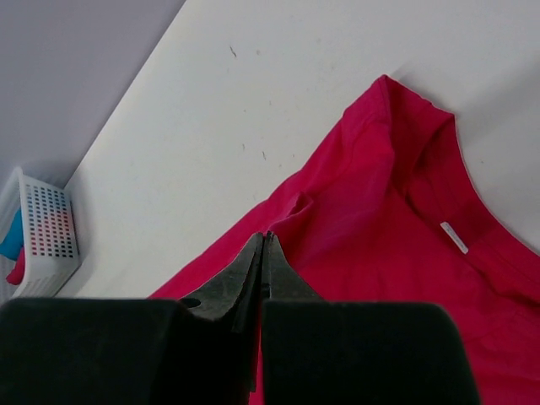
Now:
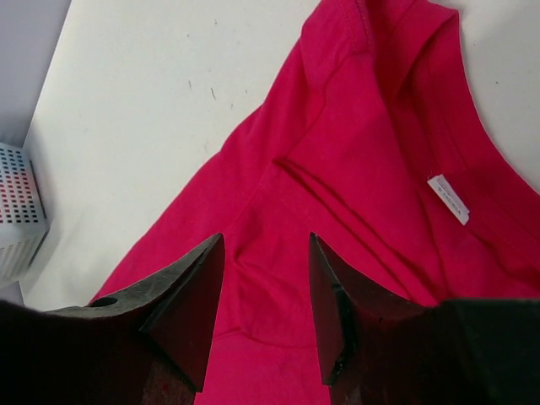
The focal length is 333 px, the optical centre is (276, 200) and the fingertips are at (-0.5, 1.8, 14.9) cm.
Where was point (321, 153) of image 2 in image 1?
[346, 191]
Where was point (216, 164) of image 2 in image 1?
[263, 208]
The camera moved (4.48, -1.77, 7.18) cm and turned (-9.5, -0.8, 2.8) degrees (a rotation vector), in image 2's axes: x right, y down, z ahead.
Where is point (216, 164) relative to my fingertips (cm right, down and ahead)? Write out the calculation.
Match in image 1: (263, 208)
Lens distortion: small
Corrected for the turn = (263, 208) rotated by (9.5, 0.8, -2.8) degrees = (267, 153)
Disparity in x = 267 − 216 = 51 px
Pixels from centre = 267 − 276 = -9 px
Depth = (focal length × move right − pixels from centre × move ahead) ÷ disparity = (333 × 4.48 − (-9) × 7.18) ÷ 51 = (1491.84 − (-64.62)) ÷ 51 = 1556.46 ÷ 51 = 30.5 cm
Right of the camera = (x − centre x) × depth ÷ focal length = (216 − 276) × 30.5 ÷ 333 = -5.5 cm
Down from the camera = (y − centre y) × depth ÷ focal length = (164 − 200) × 30.5 ÷ 333 = -3.3 cm
Offset = (right, down, depth) − fingertips = (-5.5, -3.3, 30.5) − (-0.5, 1.8, 14.9) = (-5.0, -5.1, 15.6) cm
Would closing now pinch that exact spot? no
